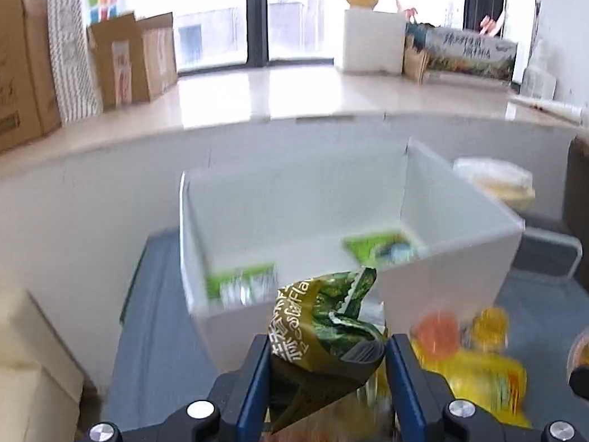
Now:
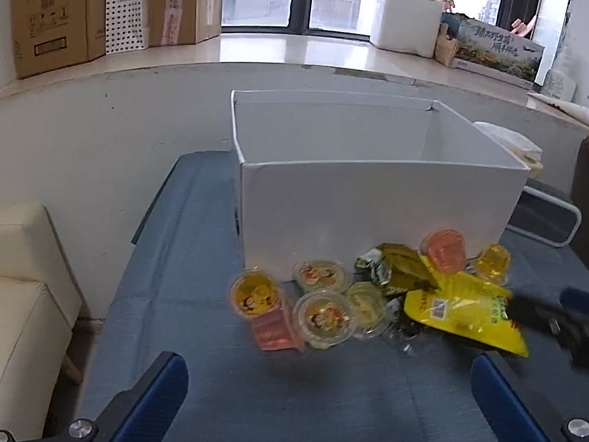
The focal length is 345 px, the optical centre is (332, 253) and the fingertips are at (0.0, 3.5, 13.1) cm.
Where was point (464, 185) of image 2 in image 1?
[451, 266]
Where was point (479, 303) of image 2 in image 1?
[480, 389]
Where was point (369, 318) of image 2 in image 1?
[361, 429]
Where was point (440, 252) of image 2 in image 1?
[431, 337]
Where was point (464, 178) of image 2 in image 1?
[450, 259]
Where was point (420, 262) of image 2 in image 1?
[410, 350]
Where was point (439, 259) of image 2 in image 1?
[430, 345]
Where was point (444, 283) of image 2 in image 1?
[439, 372]
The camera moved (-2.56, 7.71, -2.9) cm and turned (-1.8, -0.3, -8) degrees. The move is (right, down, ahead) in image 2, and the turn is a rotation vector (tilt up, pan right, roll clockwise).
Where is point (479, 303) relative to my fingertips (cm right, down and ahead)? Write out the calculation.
Same point in image 1: (480, 389)
Lens distortion: too large to triangulate
Depth by eye ≈ 27.9 cm
Right of the camera ≈ 12.9 cm
Down from the camera ≈ 4.4 cm
From the fingertips = (right, down, depth) − fingertips = (12.9, 4.4, 27.9) − (0.0, 3.5, 13.1) = (12.9, 0.9, 14.8) cm
Between the fingers? no
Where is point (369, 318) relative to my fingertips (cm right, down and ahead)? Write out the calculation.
Same point in image 1: (361, 429)
Lens distortion: too large to triangulate
Depth by eye ≈ 26.7 cm
Right of the camera ≈ 3.0 cm
Down from the camera ≈ 5.1 cm
From the fingertips = (right, down, depth) − fingertips = (3.0, 5.1, 26.7) − (0.0, 3.5, 13.1) = (3.0, 1.6, 13.6) cm
Between the fingers? no
